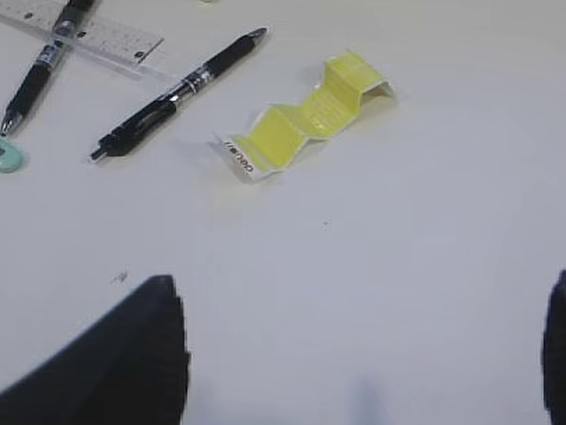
The paper at (280, 134) sits 305mm from the gripper's fingertips.
